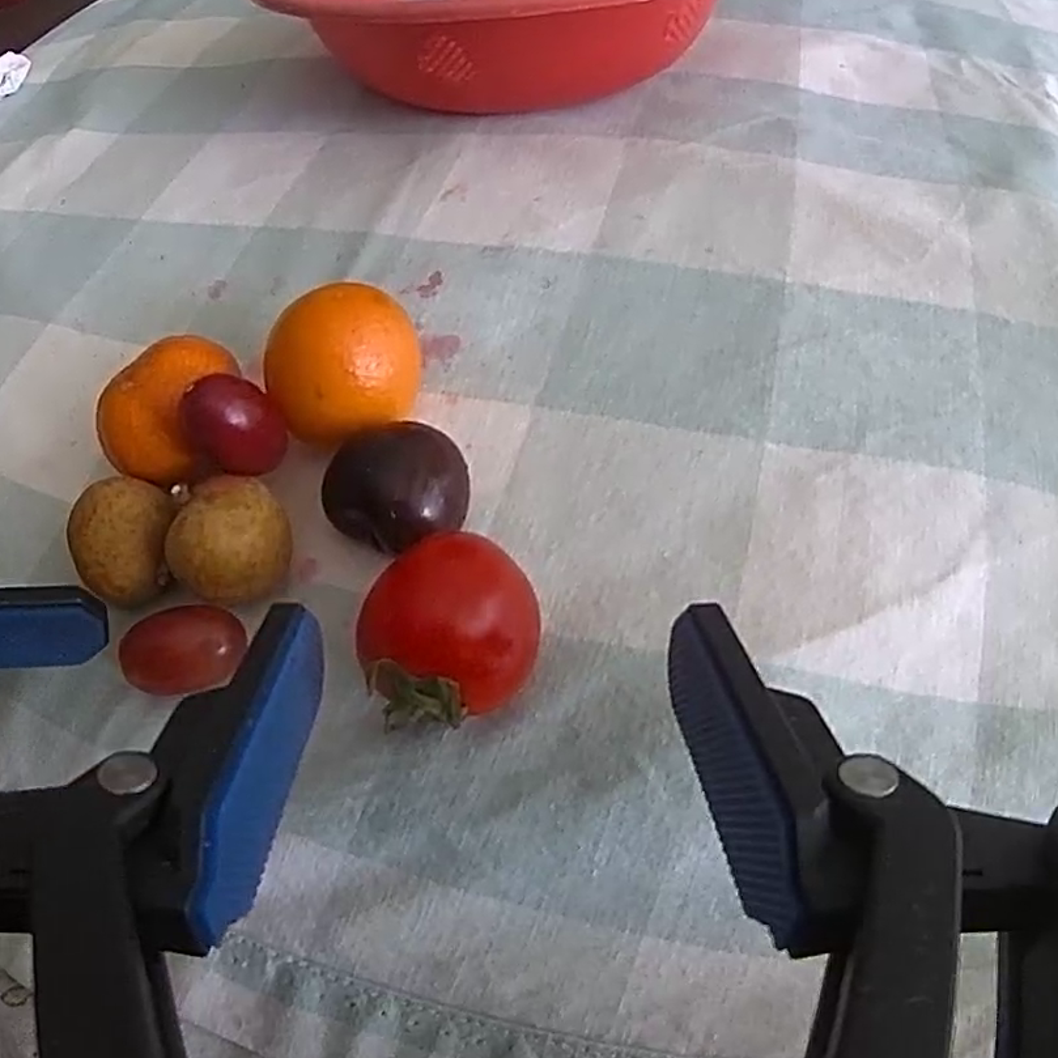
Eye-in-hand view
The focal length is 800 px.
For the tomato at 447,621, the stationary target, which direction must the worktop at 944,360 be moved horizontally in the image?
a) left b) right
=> a
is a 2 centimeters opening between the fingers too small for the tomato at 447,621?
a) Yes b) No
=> a
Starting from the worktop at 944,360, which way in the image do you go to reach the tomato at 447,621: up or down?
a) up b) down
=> b
